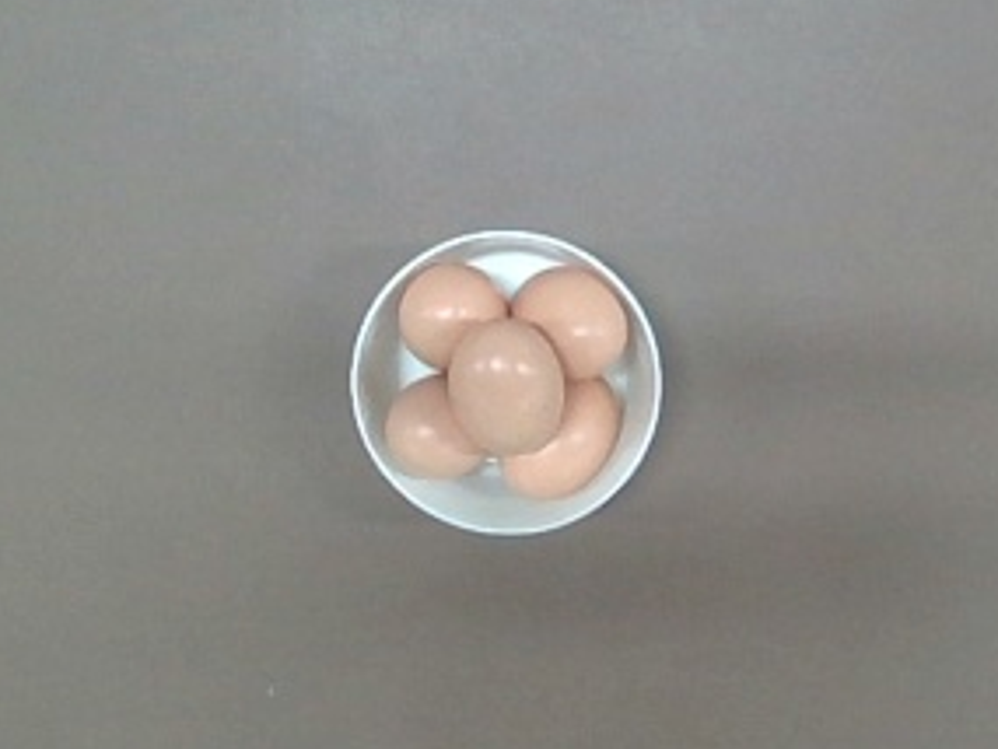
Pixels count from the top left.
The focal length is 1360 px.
Input: is the egg @ (509, 386) thinner than 2.1 cm across
Answer yes or no.
Output: no
Input: How wide must the gripper open to fit around the white bowl? Answer in a sentence.
Output: Edge to edge, the white bowl spans 12.0 cm.
Input: Give me the depth of the white bowl. Answer in a sentence.
Output: The scene depth at the white bowl is 53.2 cm.
